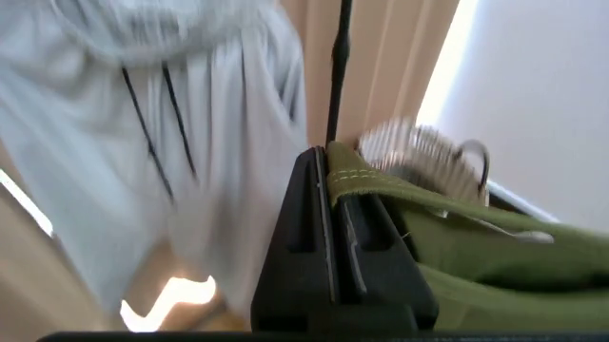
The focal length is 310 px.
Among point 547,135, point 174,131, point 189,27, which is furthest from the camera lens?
point 547,135

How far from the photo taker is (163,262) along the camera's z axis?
33.28 inches

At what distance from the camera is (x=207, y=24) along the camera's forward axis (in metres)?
0.340

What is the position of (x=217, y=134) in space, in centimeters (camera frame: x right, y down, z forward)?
(-11.4, -5.1, 43.0)

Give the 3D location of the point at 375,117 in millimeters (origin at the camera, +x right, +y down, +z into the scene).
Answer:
(284, -203, 1167)

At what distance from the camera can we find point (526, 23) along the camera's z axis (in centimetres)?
97.3

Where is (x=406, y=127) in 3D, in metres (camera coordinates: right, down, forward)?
(0.374, -0.152, 1.083)

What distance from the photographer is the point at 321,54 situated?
79.6 centimetres

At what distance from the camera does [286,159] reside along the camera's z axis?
1.352ft

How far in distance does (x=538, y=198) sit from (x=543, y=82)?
0.498 metres

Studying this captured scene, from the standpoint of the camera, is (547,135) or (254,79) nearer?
(254,79)

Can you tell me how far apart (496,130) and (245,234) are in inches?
44.58

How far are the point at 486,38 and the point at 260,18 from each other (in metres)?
1.064

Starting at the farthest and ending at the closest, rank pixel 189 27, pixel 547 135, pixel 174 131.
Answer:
pixel 547 135
pixel 174 131
pixel 189 27

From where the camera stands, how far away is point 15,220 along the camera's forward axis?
0.557 meters

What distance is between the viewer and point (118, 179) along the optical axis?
0.532m

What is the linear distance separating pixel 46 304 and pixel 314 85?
0.819 meters

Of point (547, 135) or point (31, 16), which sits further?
point (547, 135)

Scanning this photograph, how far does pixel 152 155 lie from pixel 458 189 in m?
0.875

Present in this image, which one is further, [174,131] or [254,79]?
[174,131]

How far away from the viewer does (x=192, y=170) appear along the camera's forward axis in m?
0.510

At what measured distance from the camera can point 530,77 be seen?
104.2cm

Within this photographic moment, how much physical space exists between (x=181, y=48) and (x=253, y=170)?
18.3 centimetres
